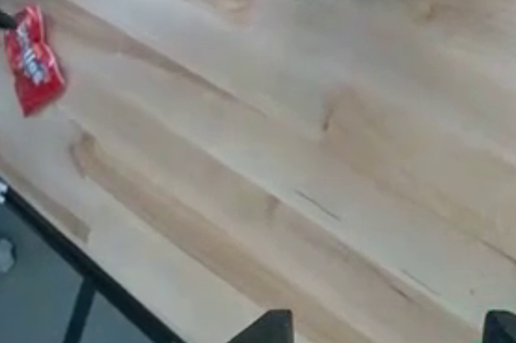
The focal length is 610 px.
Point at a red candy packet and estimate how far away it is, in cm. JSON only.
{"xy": [34, 62], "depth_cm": 52.9}
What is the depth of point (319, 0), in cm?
38.3
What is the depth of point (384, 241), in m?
0.373
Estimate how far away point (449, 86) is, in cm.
34.3
